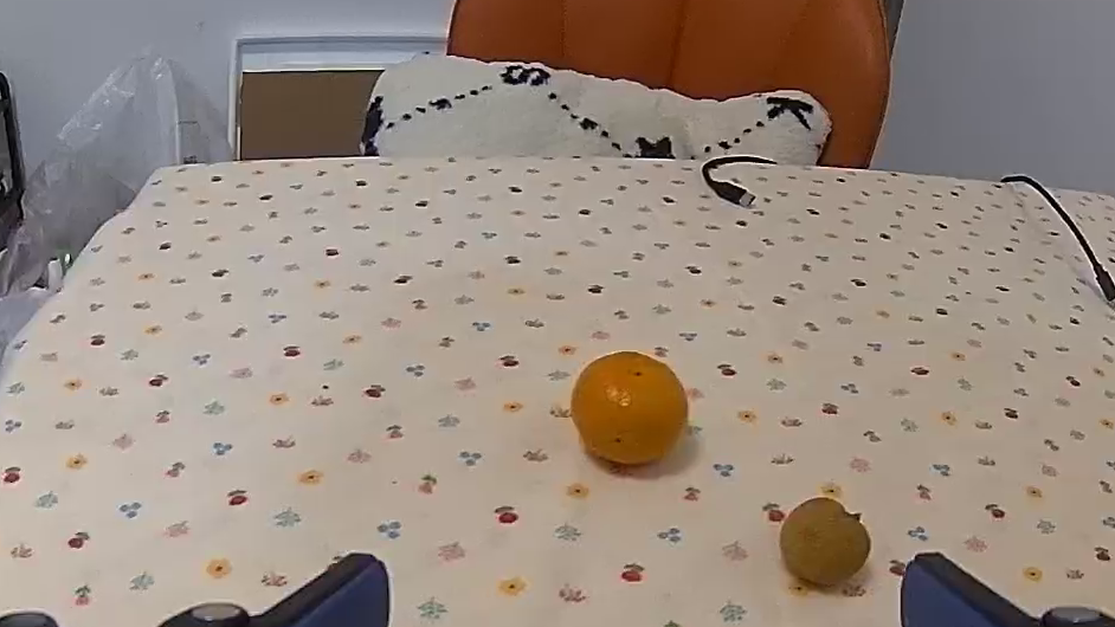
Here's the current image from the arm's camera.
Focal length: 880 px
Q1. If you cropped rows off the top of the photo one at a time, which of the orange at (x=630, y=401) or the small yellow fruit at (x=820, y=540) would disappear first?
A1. the orange

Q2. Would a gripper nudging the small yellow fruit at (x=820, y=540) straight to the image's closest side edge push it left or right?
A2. right

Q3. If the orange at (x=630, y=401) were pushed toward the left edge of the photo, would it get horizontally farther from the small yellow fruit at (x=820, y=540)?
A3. yes

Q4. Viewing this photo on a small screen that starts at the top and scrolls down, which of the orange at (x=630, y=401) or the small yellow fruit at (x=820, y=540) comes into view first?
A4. the orange

